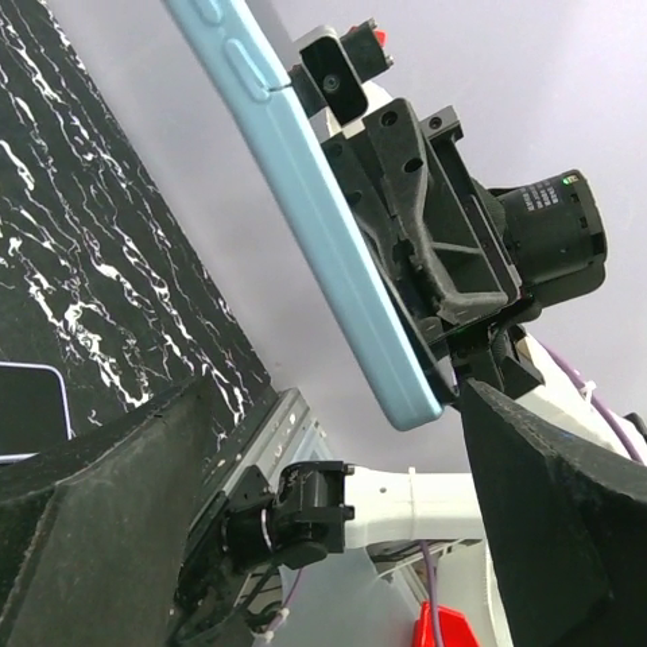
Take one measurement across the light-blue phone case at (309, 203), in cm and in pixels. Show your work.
Actual size ≈ 1.2 cm
Edges: (284, 217), (339, 188)
Size in pixels = √((339 - 284)² + (217 - 188)²) = 62 px
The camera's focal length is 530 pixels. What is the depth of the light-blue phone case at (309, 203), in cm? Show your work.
Depth = focal length × actual size / size in pixels = 530 × 1.2 / 62 = 10.3 cm
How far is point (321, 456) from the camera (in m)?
0.812
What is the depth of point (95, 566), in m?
0.080
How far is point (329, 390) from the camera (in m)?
0.803
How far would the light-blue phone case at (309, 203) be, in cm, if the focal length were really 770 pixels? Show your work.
Depth = focal length × actual size / size in pixels = 770 × 1.2 / 62 = 14.9 cm
